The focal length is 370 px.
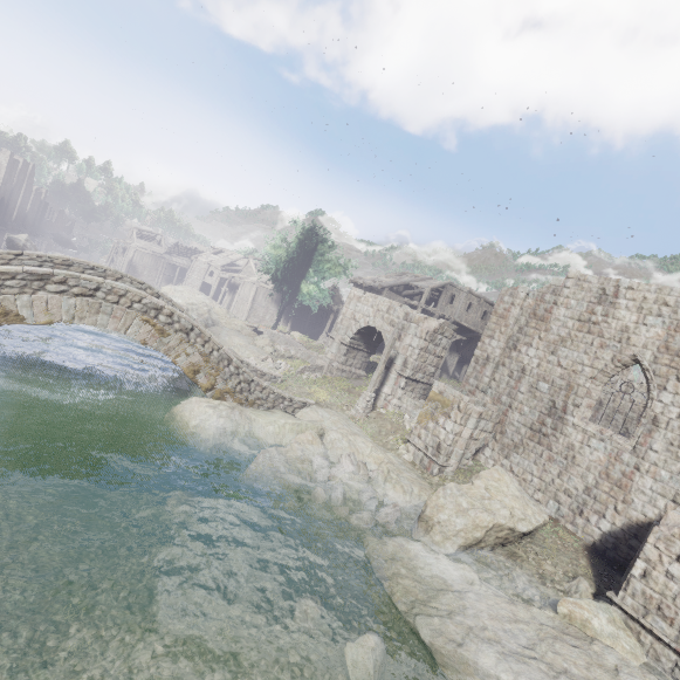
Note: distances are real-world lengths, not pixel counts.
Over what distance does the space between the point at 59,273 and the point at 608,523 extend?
20.4m

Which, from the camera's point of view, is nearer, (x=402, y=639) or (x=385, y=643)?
(x=385, y=643)

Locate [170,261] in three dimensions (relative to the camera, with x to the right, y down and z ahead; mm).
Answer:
(-30612, -14074, 67913)

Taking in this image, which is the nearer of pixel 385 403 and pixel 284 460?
pixel 284 460

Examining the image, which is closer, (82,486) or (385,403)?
(82,486)

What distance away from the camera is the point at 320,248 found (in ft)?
138

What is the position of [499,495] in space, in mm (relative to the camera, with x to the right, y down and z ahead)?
(5334, 5227, 12465)

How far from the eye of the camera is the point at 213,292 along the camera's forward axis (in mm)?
53908

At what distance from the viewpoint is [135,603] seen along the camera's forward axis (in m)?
7.62

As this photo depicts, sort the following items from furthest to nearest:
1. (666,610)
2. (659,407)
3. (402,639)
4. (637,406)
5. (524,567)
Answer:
(637,406), (659,407), (524,567), (666,610), (402,639)

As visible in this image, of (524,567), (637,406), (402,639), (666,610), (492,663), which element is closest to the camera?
(492,663)

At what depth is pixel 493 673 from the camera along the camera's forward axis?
7552mm

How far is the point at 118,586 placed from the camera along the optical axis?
7.82 m

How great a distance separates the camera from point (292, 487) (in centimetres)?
1334

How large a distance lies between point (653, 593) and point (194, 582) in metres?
11.6

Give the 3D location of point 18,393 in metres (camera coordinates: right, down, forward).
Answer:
(-11.60, 1.96, 13.54)

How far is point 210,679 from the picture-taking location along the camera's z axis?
666 centimetres

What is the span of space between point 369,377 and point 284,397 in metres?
10.3

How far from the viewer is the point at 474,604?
9283 mm

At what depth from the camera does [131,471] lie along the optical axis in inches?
460

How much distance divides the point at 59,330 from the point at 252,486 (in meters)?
17.7

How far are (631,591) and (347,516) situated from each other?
8.07 metres

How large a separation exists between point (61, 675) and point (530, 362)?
17464 millimetres
